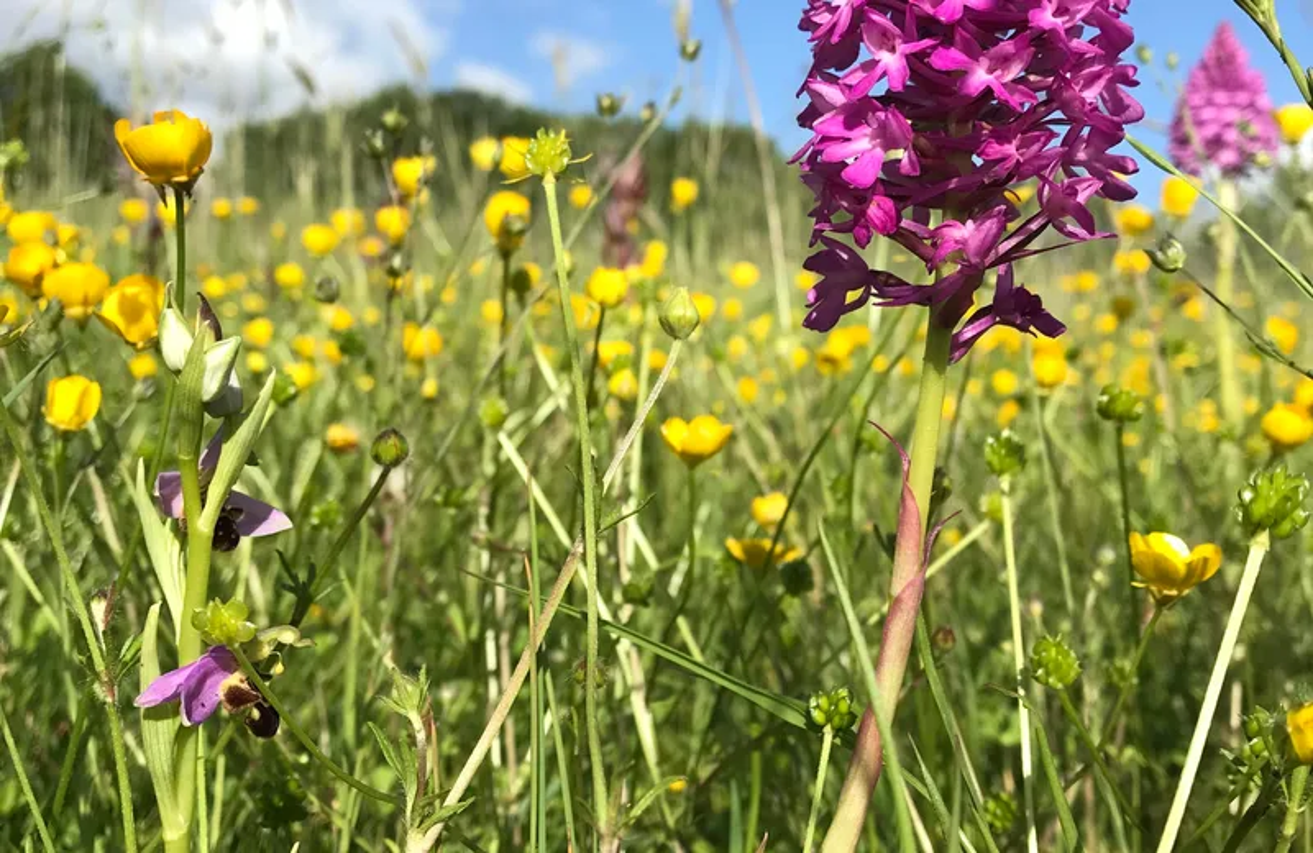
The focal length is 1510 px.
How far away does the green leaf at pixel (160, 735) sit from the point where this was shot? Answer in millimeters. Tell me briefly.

297mm.

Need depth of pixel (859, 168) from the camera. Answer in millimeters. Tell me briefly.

About 311mm.

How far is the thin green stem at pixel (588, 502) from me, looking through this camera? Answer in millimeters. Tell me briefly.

Close to 308mm.

